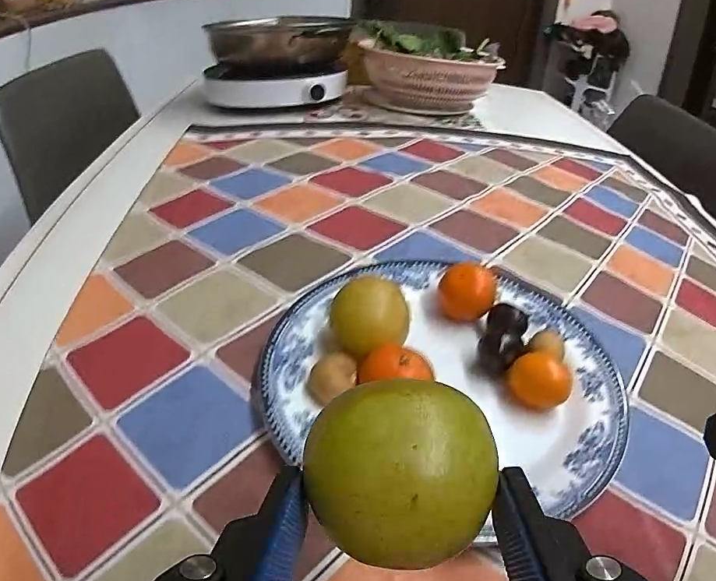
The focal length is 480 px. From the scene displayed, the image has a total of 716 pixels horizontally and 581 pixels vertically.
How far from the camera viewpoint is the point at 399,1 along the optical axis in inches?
78.59

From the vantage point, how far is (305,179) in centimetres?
50.4

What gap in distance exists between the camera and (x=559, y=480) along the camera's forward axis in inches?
8.22

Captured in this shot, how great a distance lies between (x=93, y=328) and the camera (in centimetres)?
30.2

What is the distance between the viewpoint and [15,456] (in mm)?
212

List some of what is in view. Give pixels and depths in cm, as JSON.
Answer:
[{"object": "large green pear", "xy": [400, 472], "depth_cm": 9.3}, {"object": "checked tablecloth", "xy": [188, 389], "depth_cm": 26.2}]

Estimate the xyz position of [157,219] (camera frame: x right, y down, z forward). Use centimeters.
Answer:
(-19.1, -7.2, 42.9)

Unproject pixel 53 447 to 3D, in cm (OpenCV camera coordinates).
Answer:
(-17.5, 8.1, 22.1)

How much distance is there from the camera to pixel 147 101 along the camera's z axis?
1.74 metres

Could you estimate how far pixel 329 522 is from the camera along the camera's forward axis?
9.5cm

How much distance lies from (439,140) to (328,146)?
16.2cm

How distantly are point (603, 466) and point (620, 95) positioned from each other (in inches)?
85.48

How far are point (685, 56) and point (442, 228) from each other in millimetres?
1780

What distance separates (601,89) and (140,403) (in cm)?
222.9

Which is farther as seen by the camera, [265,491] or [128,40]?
[128,40]

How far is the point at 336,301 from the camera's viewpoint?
0.883 feet

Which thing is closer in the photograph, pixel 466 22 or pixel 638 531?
pixel 638 531

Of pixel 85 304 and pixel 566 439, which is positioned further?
pixel 85 304
